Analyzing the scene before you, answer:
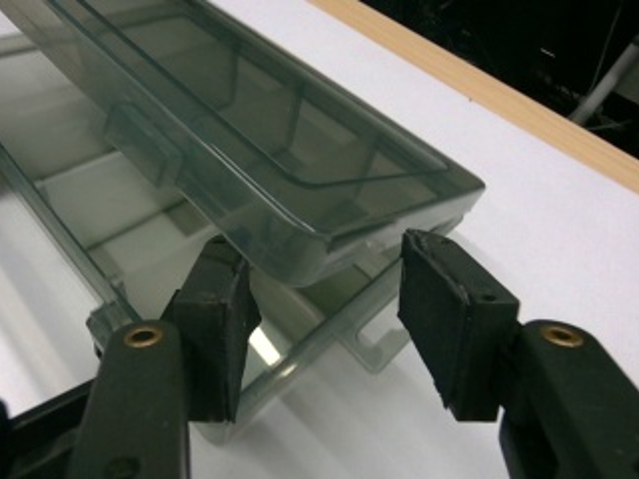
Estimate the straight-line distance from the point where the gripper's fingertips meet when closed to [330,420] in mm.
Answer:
69

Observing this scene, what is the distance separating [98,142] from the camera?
0.20 metres

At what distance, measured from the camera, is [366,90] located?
30.4 centimetres

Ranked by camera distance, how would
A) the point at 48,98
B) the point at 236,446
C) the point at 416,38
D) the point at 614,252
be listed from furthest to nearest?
1. the point at 416,38
2. the point at 614,252
3. the point at 48,98
4. the point at 236,446

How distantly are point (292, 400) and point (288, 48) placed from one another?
261 millimetres

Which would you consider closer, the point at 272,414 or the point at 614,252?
the point at 272,414

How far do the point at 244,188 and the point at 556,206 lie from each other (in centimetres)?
23.1

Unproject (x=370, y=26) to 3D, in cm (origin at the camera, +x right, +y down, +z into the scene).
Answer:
(4.9, -20.9, 42.9)

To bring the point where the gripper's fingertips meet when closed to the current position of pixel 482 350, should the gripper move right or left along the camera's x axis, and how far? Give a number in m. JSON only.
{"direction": "right", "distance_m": 0.026}

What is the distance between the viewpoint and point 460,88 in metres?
0.38

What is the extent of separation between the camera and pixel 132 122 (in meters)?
0.12

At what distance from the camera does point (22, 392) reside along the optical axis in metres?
0.13

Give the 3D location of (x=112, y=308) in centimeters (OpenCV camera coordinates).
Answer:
(-5.1, 1.7, 10.3)

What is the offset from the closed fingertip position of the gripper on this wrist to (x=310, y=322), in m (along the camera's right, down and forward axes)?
(-0.005, 0.026, 0.059)

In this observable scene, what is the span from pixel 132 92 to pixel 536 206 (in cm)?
22.7

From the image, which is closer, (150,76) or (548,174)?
(150,76)

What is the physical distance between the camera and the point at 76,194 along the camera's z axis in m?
0.15

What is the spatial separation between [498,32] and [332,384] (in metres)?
1.84

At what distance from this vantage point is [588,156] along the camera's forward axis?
35.2 cm

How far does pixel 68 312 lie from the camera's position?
155 millimetres

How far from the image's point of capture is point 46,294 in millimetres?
157

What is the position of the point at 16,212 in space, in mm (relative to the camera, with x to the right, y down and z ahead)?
(-130, -12, 177)

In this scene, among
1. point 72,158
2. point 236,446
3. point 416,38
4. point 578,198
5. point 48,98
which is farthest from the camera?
point 416,38

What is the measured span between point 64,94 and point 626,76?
5.296 feet

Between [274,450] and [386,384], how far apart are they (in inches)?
1.92

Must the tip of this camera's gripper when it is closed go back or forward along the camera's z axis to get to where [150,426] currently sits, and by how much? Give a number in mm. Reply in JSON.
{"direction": "back", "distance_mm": 62}

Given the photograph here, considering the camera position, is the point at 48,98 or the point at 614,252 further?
the point at 614,252
